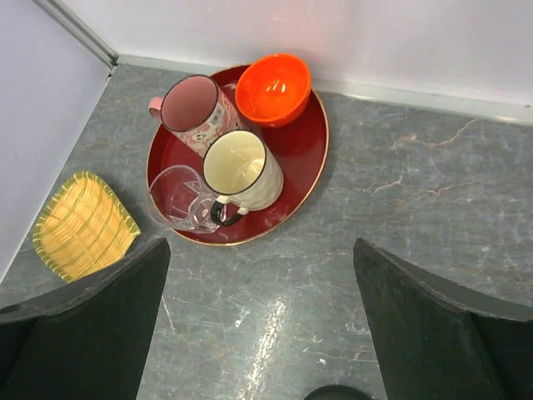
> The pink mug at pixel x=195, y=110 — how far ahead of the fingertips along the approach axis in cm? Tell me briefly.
Still 27.5 cm.
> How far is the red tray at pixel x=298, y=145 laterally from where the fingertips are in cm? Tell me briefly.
Roughly 5.3 cm right for the red tray at pixel x=298, y=145.
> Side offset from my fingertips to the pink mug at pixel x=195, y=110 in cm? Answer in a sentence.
My estimate is 8.5 cm left.
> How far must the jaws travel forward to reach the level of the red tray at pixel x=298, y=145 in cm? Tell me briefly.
Approximately 29.0 cm.
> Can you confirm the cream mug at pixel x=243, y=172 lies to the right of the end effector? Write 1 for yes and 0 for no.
0
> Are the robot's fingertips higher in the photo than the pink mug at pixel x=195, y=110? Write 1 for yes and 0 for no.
0.
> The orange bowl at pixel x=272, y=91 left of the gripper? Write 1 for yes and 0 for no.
0
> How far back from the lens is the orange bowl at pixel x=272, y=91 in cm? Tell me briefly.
Around 48.5 cm.
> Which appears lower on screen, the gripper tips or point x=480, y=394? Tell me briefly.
Point x=480, y=394 is lower in the image.
